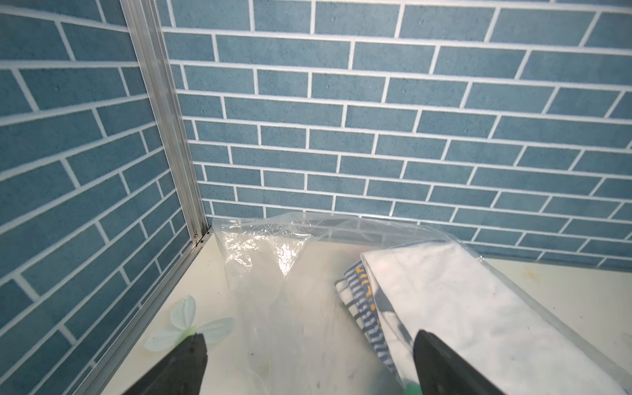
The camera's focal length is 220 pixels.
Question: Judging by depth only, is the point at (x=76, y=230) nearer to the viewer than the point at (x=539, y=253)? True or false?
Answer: true

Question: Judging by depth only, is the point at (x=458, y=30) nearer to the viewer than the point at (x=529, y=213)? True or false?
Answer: true

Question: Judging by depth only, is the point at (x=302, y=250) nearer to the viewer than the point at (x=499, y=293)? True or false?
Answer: false

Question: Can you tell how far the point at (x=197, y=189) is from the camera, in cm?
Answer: 48.4

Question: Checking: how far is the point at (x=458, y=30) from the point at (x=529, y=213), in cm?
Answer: 35.6

